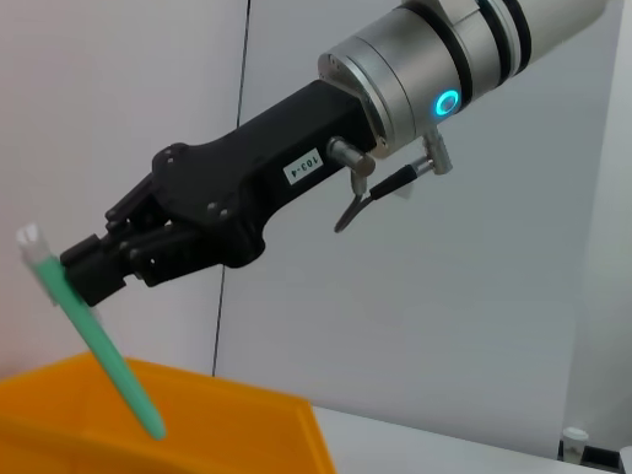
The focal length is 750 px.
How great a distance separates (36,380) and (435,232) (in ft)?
1.47

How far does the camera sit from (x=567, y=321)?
2.571 feet

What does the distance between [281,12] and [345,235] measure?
0.26 m

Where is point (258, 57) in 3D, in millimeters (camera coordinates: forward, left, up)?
(850, 66, 205)

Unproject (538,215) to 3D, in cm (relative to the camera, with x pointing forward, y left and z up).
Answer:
(78.3, -23.2, 2.3)

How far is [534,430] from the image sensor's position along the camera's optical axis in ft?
2.62

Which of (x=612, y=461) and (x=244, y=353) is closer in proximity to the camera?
(x=244, y=353)

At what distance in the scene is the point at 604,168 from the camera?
8.080 feet

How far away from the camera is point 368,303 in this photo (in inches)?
32.93

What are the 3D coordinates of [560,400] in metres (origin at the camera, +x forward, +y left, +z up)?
(0.789, -0.255, -0.172)

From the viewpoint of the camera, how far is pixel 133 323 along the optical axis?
2.339 ft

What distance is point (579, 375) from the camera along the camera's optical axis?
2539mm

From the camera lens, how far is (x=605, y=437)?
2.53 metres

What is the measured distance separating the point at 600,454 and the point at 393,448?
7.016ft

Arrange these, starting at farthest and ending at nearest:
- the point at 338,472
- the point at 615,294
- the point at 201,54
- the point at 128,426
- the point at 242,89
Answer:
1. the point at 615,294
2. the point at 242,89
3. the point at 201,54
4. the point at 338,472
5. the point at 128,426

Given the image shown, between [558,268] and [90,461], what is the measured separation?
53.1 centimetres

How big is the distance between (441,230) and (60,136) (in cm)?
41.0

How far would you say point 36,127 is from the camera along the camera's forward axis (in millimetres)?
554

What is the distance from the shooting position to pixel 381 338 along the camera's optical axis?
83.5 cm

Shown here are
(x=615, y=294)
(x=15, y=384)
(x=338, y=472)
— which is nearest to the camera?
(x=15, y=384)

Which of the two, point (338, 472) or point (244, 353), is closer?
point (338, 472)

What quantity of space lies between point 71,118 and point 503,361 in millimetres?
500

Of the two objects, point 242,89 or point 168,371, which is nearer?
point 168,371
